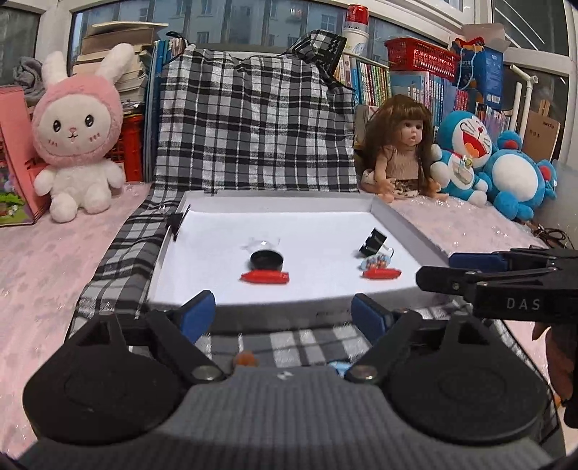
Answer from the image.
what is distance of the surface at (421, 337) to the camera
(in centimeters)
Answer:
Somewhere near 7.9 cm.
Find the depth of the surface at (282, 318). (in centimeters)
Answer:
20.0 cm.
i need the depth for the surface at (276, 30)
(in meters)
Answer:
0.664 m from the camera.
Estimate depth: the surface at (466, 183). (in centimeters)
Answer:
It's roughly 55.3 cm from the lens.
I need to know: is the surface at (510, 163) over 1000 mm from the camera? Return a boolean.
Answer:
false
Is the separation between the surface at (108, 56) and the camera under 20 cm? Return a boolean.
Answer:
false
